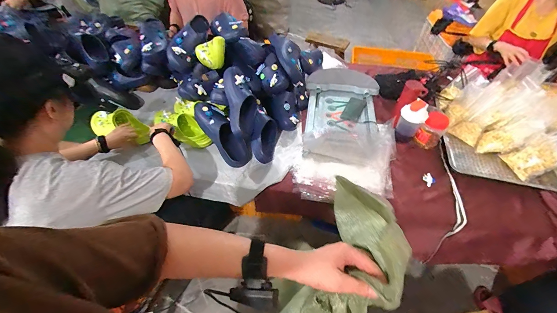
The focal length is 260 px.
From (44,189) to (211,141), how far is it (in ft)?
1.882

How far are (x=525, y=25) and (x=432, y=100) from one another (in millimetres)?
655

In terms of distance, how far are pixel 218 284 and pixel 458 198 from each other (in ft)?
3.949

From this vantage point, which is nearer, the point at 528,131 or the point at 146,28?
the point at 528,131

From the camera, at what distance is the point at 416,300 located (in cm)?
144.2

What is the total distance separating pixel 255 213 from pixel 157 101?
854 millimetres

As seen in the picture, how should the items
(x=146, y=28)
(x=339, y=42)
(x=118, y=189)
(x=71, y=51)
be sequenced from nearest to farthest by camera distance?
(x=118, y=189)
(x=71, y=51)
(x=146, y=28)
(x=339, y=42)

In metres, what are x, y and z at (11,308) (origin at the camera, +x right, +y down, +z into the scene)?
(-0.214, 0.122, 0.207)

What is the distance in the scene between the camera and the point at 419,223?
38.30 inches

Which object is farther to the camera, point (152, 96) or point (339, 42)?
point (339, 42)

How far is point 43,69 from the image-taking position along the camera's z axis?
639mm

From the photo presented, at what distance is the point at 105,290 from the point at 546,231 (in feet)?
4.209

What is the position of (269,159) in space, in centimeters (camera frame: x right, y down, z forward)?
(-3.7, 1.4, 106.5)

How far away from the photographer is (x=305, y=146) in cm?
107.4

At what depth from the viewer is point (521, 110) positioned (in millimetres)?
1099

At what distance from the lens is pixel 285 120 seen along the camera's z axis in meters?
1.091

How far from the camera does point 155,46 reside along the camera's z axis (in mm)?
1147

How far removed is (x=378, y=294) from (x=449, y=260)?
3.156 feet

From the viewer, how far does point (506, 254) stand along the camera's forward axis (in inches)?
38.94

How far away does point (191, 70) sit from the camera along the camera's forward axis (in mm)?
1186

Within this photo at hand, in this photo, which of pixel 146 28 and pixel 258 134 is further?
pixel 146 28

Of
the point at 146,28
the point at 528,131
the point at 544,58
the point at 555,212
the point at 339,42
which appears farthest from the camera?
the point at 339,42

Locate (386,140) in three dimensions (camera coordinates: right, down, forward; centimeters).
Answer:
(41.4, -6.2, 99.7)
